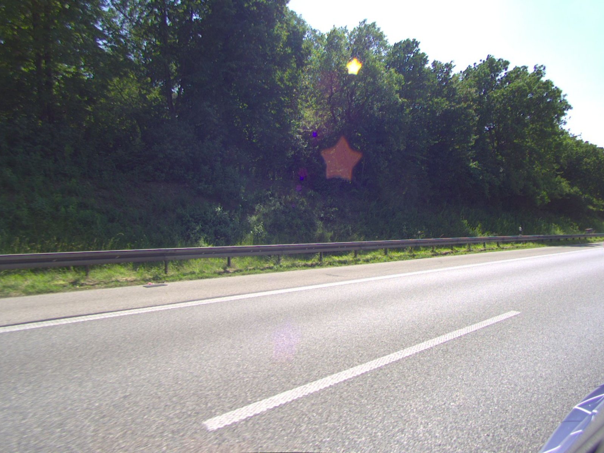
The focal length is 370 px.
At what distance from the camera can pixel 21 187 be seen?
13057mm

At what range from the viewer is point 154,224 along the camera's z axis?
48.2ft

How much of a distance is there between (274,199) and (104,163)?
848 cm

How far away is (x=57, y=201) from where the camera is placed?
42.5ft

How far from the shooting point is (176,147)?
61.9ft

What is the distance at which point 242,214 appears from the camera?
17.9 meters

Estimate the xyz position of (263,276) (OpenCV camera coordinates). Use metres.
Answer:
(-1.09, 1.35, 10.48)

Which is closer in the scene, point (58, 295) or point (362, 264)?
point (58, 295)

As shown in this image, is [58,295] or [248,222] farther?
[248,222]

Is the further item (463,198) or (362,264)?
(463,198)

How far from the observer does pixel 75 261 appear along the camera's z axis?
8.45 meters

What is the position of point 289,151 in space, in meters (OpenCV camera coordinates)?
(-0.82, -4.51, 23.58)

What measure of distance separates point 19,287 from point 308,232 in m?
12.8

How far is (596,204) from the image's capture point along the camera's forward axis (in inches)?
2266

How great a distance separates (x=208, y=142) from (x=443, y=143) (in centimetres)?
2098

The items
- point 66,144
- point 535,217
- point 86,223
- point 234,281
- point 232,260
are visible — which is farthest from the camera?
point 535,217

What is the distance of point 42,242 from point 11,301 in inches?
196

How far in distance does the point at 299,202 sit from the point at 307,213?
1565 millimetres

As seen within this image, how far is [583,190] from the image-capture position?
5309 centimetres

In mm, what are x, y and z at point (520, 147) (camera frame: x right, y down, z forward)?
(26129, -9163, 46131)

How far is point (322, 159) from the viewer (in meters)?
26.2

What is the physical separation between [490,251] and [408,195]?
31.4 ft

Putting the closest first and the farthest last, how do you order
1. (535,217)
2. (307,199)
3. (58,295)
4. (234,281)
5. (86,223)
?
(58,295), (234,281), (86,223), (307,199), (535,217)
